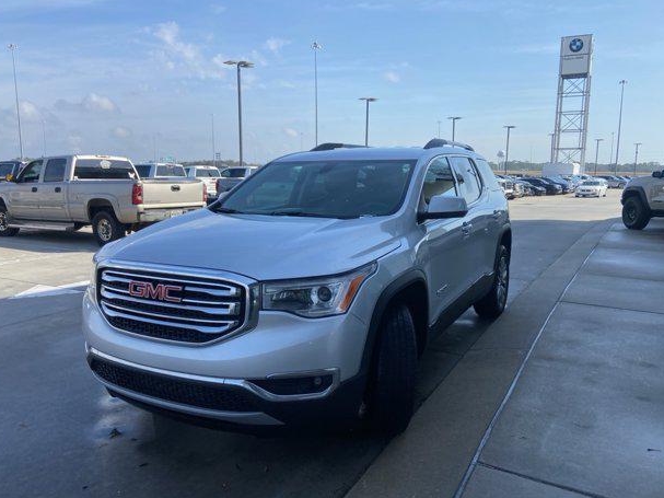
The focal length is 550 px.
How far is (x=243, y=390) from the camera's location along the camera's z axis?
2.62 m

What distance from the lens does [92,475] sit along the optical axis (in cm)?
308

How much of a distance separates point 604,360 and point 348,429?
2.87m

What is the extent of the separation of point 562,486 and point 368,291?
1.46 meters

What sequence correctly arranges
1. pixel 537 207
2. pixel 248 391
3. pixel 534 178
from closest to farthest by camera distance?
pixel 248 391, pixel 537 207, pixel 534 178

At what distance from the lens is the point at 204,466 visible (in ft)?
10.4

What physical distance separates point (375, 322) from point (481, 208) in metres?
2.71

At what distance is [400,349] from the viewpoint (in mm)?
3195

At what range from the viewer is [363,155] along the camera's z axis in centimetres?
456

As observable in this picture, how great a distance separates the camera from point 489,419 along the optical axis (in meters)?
3.67

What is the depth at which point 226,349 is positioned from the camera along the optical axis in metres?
2.67

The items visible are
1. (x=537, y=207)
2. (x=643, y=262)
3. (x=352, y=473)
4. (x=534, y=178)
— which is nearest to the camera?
(x=352, y=473)

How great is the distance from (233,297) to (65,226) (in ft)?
37.3

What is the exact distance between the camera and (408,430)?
140 inches

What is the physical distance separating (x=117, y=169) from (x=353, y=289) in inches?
460

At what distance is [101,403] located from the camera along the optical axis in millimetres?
4025

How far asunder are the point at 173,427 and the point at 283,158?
2495mm

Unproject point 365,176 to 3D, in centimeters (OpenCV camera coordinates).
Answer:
(26, -55, 426)

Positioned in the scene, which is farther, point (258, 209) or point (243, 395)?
point (258, 209)

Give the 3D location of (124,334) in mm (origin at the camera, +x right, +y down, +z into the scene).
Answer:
(-1134, 466, 3029)

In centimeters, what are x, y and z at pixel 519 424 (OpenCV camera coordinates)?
(122, 114, 360)

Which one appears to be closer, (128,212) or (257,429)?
(257,429)
